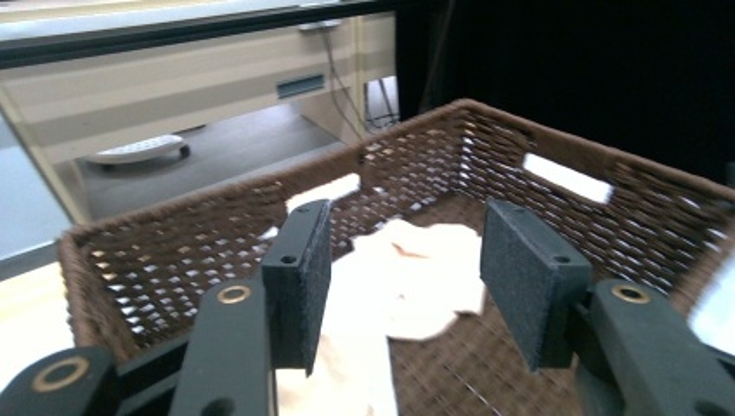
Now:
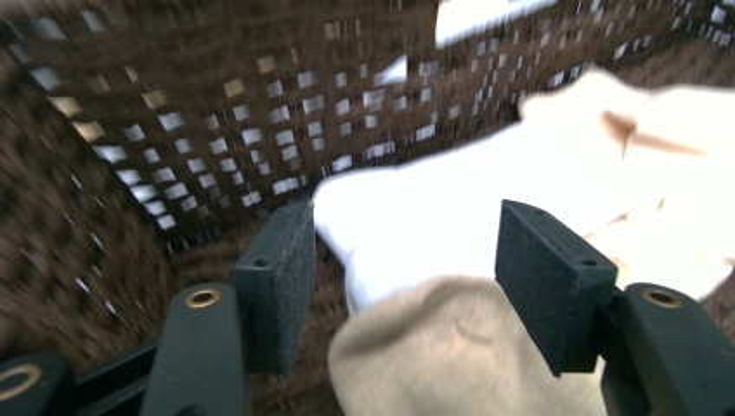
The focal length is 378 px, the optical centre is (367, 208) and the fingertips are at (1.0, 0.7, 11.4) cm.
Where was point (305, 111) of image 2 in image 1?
[223, 256]
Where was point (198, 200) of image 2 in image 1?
[159, 313]
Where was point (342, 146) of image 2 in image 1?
[244, 275]
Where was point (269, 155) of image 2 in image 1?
[202, 283]
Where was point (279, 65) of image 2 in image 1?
[208, 236]
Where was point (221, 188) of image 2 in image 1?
[173, 306]
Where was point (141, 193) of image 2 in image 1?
[127, 311]
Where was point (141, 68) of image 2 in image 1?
[140, 244]
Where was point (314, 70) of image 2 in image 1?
[225, 238]
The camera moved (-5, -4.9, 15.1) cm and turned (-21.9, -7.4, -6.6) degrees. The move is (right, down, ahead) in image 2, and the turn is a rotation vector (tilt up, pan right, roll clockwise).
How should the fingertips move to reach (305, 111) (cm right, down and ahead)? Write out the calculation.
Same point in image 1: (223, 256)
Lens distortion: small, but there's too little parallax to triangulate reliably
Depth ≈ 16.0 cm
Right of the camera = (x − centre x) × depth ÷ focal length = (305 − 367) × 16.0 ÷ 378 = -2.6 cm
Down from the camera = (y − centre y) × depth ÷ focal length = (111 − 208) × 16.0 ÷ 378 = -4.1 cm
From the fingertips = (right, down, depth) − fingertips = (-2.6, -4.1, 16.0) − (1.0, 0.7, 11.4) = (-3.6, -4.8, 4.6) cm
Between the fingers? no
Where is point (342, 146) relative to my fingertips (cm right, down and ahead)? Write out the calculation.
Same point in image 1: (244, 275)
Lens distortion: small
Corrected for the turn = (244, 275) rotated by (21.9, 7.4, 6.6) degrees = (297, 117)
Disparity in x = 297 − 342 = -45 px
Pixels from centre = 297 − 367 = -70 px
Depth = (focal length × move right − pixels from centre × move ahead) ÷ disparity = (378 × (-5) − (-70) × 15.1) ÷ (-45) = (-1890 − (-1057)) ÷ (-45) = -833 ÷ (-45) = 18.5 cm
Right of the camera = (x − centre x) × depth ÷ focal length = (342 − 367) × 18.5 ÷ 378 = -1.2 cm
Down from the camera = (y − centre y) × depth ÷ focal length = (146 − 208) × 18.5 ÷ 378 = -3.0 cm
From the fingertips = (right, down, depth) − fingertips = (-1.2, -3.0, 18.5) − (1.0, 0.7, 11.4) = (-2.2, -3.7, 7.1) cm
Between the fingers? no
